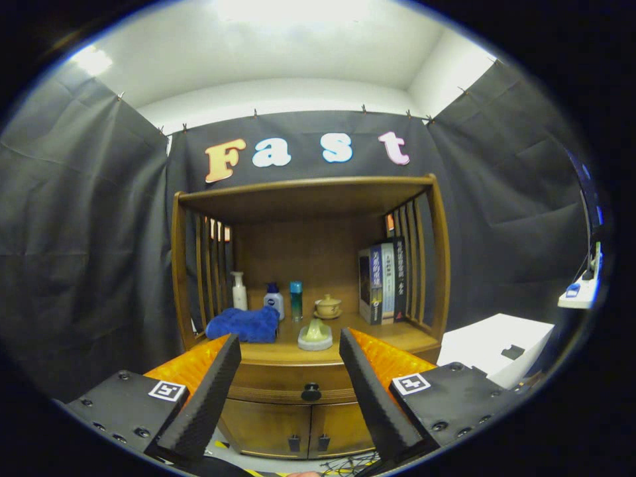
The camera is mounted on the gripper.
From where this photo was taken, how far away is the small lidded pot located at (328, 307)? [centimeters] ~64.7 cm
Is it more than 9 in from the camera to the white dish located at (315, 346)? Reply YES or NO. YES
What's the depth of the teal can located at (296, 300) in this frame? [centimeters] ~65.9 cm
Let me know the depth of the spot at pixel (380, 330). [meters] ~0.514 m
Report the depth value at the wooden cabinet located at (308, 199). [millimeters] ~499 mm
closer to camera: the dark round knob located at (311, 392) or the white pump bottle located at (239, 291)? the dark round knob
